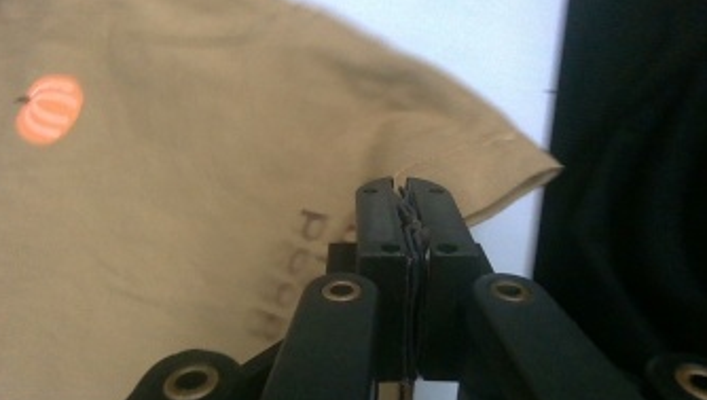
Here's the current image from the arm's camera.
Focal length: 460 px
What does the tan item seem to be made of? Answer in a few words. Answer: Soft woven or knit fabric
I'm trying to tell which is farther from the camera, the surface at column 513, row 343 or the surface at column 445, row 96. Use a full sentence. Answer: Depth comparison of the surface at column 513, row 343 and the surface at column 445, row 96: the farther is the surface at column 445, row 96.
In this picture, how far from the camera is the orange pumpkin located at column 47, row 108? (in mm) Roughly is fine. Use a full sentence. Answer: The picture puts the orange pumpkin located at column 47, row 108 at a depth of 181 mm.
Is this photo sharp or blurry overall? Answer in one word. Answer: Blurry
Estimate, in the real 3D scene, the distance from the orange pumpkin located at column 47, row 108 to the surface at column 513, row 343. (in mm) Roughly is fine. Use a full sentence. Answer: The distance separating the orange pumpkin located at column 47, row 108 and the surface at column 513, row 343 is roughly 195 mm.
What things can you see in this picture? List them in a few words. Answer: Tan garment, pumpkin picture, black gripper, white surface, black fabric
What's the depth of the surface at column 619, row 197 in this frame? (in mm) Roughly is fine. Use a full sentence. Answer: The depth at the surface at column 619, row 197 is 196 mm.
